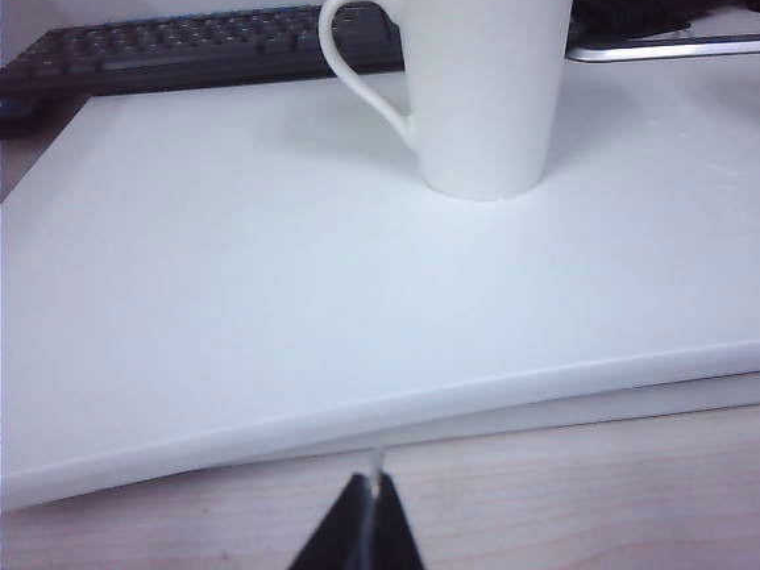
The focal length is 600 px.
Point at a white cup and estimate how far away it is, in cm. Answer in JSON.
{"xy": [472, 63], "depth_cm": 26.5}
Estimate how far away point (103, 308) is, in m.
0.253
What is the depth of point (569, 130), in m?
0.374
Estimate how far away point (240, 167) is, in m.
0.350
